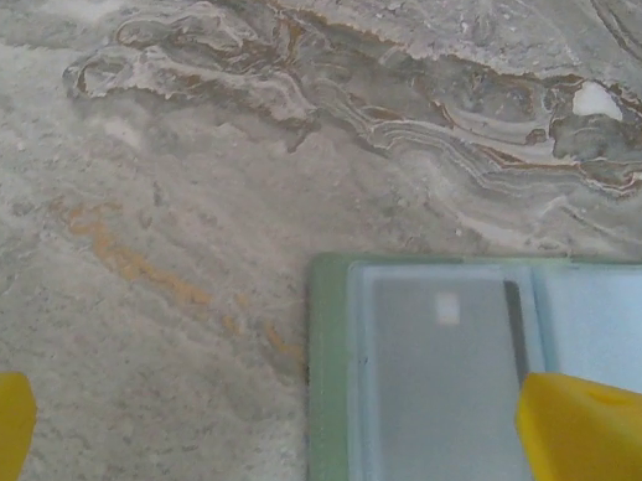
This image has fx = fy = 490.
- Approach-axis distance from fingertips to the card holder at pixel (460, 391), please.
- 0.054 m
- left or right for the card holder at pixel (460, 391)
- Right
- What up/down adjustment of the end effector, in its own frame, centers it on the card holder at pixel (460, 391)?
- Down by 0.051 m
